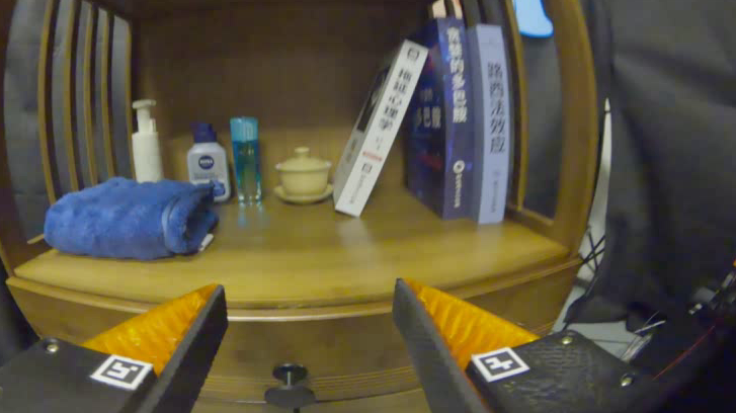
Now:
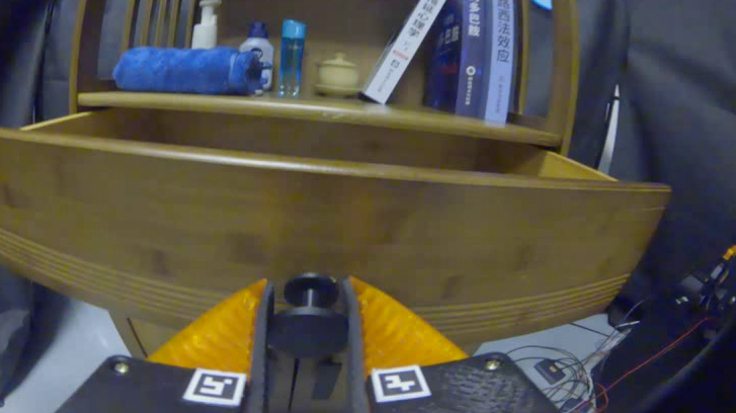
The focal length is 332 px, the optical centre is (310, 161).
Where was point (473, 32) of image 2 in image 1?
[459, 117]
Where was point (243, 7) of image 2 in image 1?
[185, 97]
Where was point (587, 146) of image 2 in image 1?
hidden
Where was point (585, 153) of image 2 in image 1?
hidden
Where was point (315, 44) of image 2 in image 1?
[272, 135]
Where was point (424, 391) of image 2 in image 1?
on the gripper
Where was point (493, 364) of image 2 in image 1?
on the gripper
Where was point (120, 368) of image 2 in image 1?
on the gripper
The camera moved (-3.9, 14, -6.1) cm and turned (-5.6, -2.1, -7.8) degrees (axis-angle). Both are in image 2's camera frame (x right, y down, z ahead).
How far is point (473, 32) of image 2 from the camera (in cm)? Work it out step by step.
Same point in image 1: (459, 117)
Lens distortion: too large to triangulate
Estimated depth ~ 38.8 cm
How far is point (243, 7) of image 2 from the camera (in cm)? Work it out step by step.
Same point in image 1: (185, 97)
Lens distortion: too large to triangulate
Estimated depth ~ 57.6 cm
